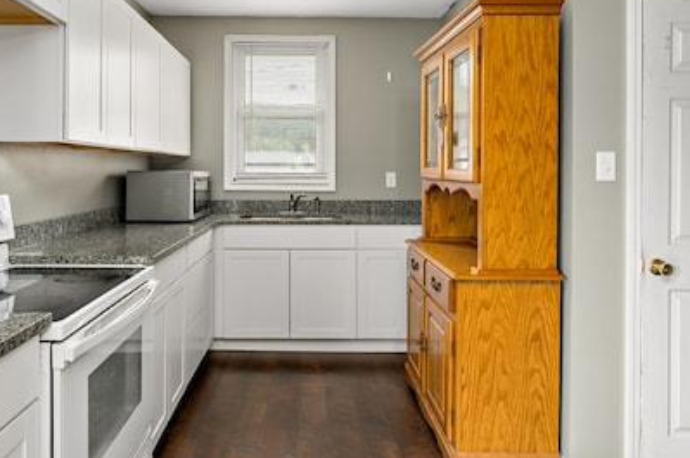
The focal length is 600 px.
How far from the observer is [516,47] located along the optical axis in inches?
94.8

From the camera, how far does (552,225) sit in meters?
2.52

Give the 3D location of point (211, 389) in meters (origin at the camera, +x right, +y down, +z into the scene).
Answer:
(-0.76, 0.90, 3.42)

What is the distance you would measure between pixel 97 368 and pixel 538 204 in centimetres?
176

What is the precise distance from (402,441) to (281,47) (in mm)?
2971

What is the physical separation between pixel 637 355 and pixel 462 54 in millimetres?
1424

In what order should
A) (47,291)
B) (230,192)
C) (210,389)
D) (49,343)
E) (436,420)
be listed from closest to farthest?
(49,343)
(47,291)
(436,420)
(210,389)
(230,192)

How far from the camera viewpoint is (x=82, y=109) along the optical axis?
2332mm

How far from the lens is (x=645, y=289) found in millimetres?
2501

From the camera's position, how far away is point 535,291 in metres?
2.53

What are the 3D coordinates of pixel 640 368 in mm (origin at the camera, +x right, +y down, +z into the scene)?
(1156, 543, 2531)

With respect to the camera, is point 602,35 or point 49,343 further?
point 602,35

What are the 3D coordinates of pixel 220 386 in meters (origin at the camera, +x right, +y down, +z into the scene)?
(-0.72, 0.90, 3.48)

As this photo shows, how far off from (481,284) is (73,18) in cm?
194

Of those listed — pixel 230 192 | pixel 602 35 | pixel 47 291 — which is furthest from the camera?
pixel 230 192

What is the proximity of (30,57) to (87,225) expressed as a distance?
130cm

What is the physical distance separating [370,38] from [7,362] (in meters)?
3.83

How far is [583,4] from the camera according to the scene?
7.79 ft

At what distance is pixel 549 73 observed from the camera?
2429mm

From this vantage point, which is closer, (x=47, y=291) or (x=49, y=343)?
(x=49, y=343)

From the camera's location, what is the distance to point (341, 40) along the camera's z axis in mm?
4515

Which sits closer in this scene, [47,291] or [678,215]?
[47,291]

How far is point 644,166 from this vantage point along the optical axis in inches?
96.4
